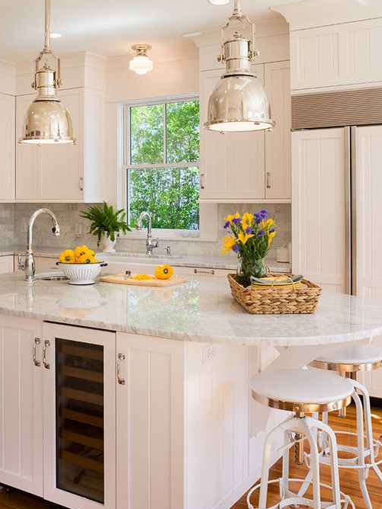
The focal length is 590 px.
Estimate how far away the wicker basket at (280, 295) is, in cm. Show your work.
Endpoints: (230, 291), (320, 297)
Actual span: about 37.8 cm
Apparent span = sqrt((320 - 230)^2 + (297 - 291)^2) = 90 px
Distance = focal length * actual span / apparent span = 590 * 37.8 / 90 = 247.8 cm
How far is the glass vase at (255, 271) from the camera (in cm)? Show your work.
Endpoints: (237, 271), (268, 271)
Actual span: about 14.2 cm
Apparent span = 268 - 237 = 31 px
Distance = focal length * actual span / apparent span = 590 * 14.2 / 31 = 270.3 cm
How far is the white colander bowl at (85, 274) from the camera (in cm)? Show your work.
Endpoints: (58, 265), (106, 265)
Actual span: about 28.0 cm
Apparent span = 106 - 58 = 48 px
Distance = focal length * actual span / apparent span = 590 * 28.0 / 48 = 344.2 cm
